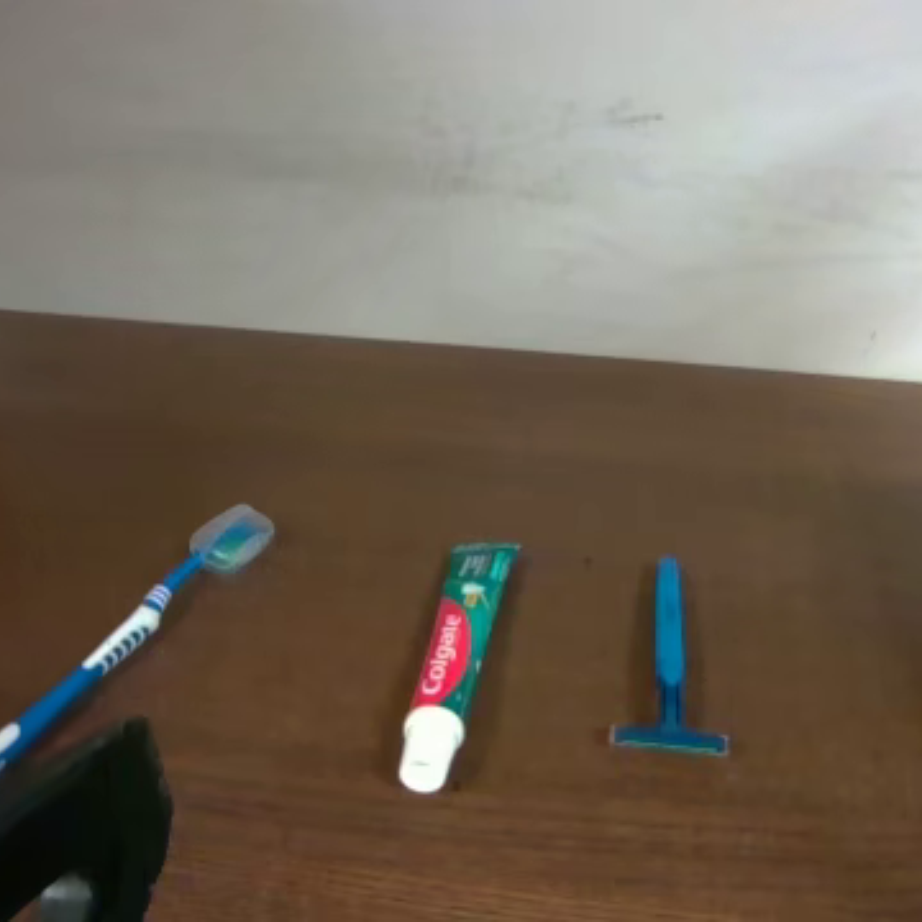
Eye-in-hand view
Q1. How far in the gripper's pointing direction does the cap seen at (x=434, y=731) lie beyond the fingertips?
a: 42.0 inches b: 5.7 inches c: 11.1 inches d: 21.6 inches
A1. b

Q2. Which side of the fingers is the toothbrush seen at (x=234, y=536) on, and how far over?
a: 6.3 inches to the left b: 6.3 inches to the right
A2. a

Q3. What direction, left or right, puts the gripper in line with the toothpaste tube seen at (x=480, y=562)?
a: right b: left
A3. b

